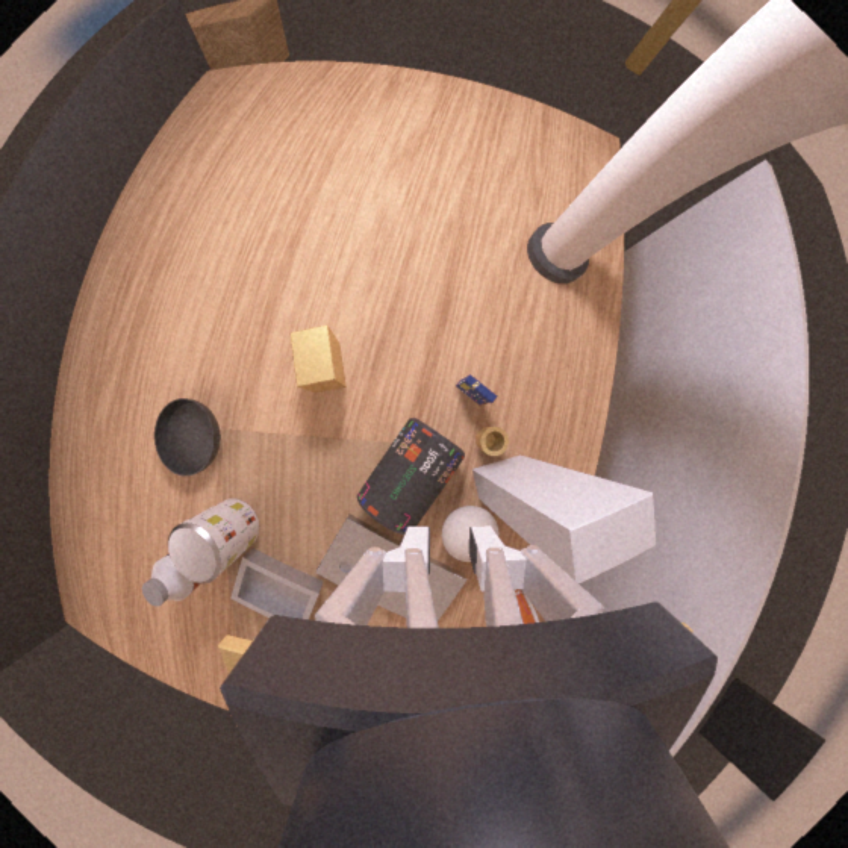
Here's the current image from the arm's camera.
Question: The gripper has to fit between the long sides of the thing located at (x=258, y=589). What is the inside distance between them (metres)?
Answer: about 0.05 m

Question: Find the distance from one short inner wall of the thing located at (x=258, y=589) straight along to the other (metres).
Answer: about 0.09 m

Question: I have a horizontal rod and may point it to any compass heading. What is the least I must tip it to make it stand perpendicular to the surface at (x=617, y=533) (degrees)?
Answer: about 90°

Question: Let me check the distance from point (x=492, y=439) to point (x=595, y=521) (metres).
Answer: about 0.25 m

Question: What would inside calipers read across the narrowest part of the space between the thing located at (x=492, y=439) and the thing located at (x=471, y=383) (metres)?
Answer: about 0.03 m

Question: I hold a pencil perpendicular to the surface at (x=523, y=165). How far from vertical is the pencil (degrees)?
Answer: about 0°

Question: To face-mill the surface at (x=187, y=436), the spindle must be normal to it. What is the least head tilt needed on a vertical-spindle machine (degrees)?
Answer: about 0°

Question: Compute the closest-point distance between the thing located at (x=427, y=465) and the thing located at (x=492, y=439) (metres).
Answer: about 0.02 m

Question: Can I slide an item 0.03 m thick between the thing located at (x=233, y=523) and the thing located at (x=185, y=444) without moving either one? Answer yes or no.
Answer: yes

